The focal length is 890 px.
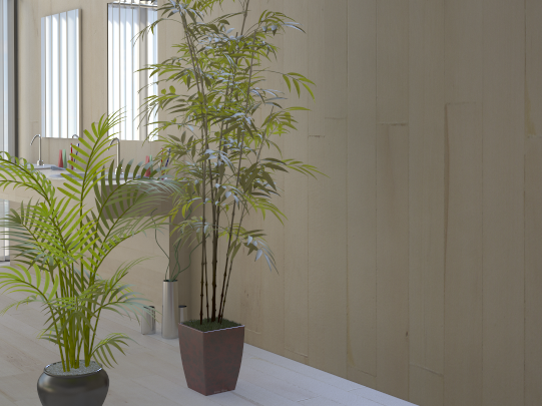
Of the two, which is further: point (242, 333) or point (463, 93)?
point (242, 333)

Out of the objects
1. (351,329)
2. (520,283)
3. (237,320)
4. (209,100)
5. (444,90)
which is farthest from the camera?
(237,320)

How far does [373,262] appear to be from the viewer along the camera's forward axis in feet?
12.1

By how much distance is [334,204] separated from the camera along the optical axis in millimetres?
3863

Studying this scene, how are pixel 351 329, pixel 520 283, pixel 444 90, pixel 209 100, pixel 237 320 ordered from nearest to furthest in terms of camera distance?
pixel 520 283 < pixel 444 90 < pixel 209 100 < pixel 351 329 < pixel 237 320

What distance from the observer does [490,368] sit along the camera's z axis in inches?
127

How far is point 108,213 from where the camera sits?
11.0 feet

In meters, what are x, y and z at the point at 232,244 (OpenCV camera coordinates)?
(-0.15, 0.16, 3.55)

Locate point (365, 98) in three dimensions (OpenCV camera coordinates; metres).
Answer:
(0.39, -0.43, 3.66)

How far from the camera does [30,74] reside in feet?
21.7

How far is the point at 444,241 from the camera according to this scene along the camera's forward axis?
3.36m

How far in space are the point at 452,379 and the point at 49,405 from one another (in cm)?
147

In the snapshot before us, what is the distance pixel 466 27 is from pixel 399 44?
0.34 m

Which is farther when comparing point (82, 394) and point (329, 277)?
point (329, 277)

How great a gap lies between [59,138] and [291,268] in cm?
272

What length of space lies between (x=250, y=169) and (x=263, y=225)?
0.92 meters

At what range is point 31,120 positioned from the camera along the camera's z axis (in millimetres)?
6632

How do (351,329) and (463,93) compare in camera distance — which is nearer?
(463,93)

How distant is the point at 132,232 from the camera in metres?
3.02

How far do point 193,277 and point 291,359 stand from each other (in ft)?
2.94

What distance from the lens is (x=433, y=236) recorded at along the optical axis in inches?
134

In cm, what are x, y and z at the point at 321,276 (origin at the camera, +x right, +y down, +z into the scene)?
(22, 32, 396)

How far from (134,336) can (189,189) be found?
1.34 metres
